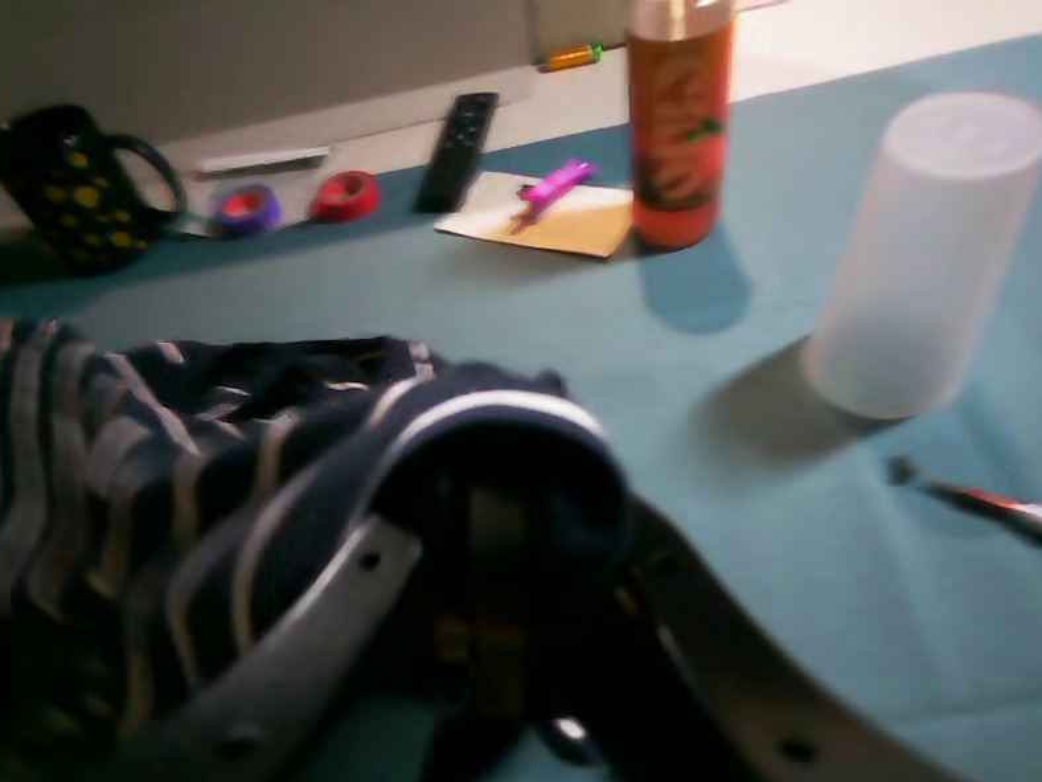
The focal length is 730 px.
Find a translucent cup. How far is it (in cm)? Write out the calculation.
Pixel: (968, 140)
Edges: (855, 225), (1002, 280)
Size in the image = sqrt((1002 - 855)^2 + (280 - 225)^2) = 157 px
Physical size: about 7.1 cm
Depth = focal length * physical size / size in the image = 730 * 7.1 / 157 = 33.0 cm
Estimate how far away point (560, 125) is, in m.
0.586
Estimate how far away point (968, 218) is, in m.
0.309
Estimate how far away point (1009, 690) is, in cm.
30.2
